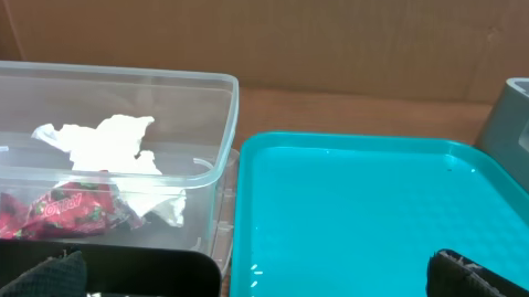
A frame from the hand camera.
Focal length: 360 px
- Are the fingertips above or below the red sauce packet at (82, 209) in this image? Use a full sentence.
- The fingertips appear below the red sauce packet at (82, 209) in the image.
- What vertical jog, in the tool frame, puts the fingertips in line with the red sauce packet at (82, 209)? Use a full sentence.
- The TCP, moving up or down in the end effector's frame to center on the red sauce packet at (82, 209), needs to go 8.3 centimeters down.
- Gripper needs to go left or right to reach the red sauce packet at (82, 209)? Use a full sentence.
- Horizontally, the red sauce packet at (82, 209) is offset from the gripper to the left.
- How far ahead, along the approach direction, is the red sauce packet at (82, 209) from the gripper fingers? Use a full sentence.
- The red sauce packet at (82, 209) lies ahead of the gripper tips, along the gripper axis, by 13.1 centimeters.
